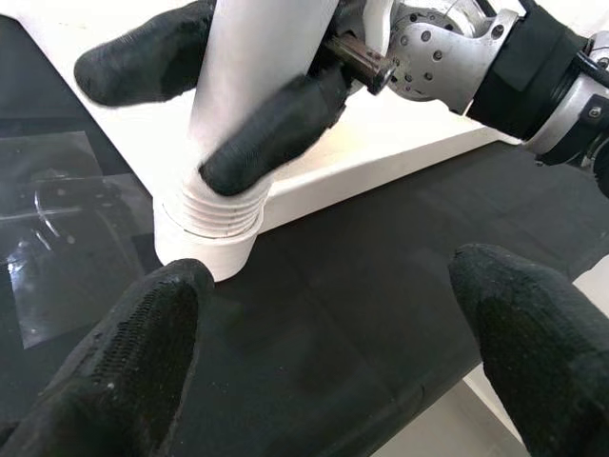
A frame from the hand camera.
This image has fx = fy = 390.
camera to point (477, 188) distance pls 433 mm or so.
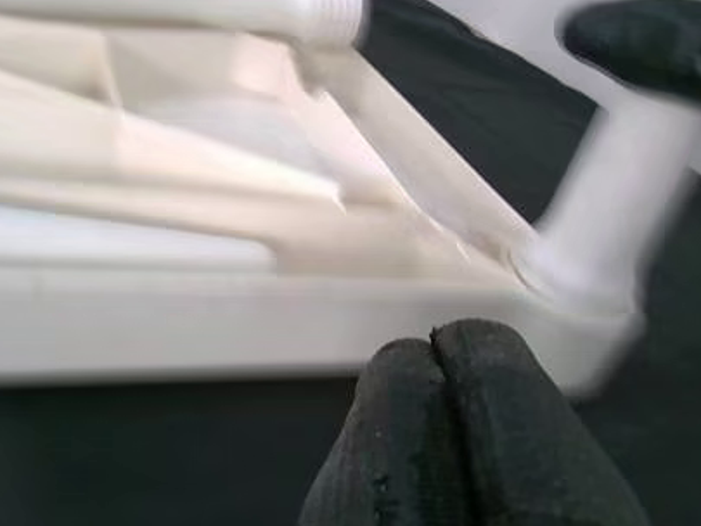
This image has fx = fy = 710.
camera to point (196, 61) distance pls 413 mm or so.
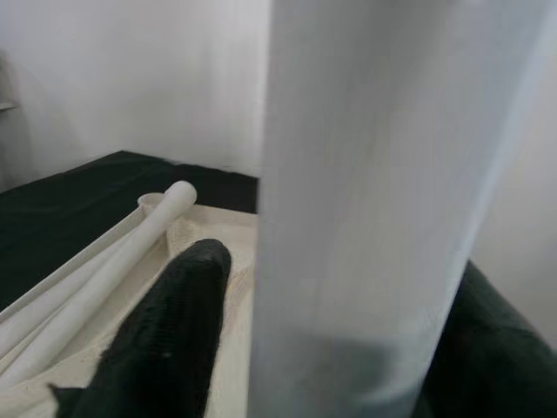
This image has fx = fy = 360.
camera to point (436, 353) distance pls 67 mm or so.
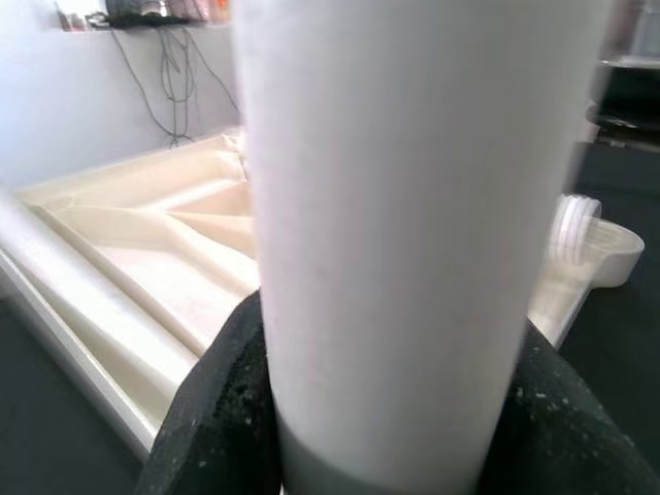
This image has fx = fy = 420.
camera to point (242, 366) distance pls 64 mm or so.
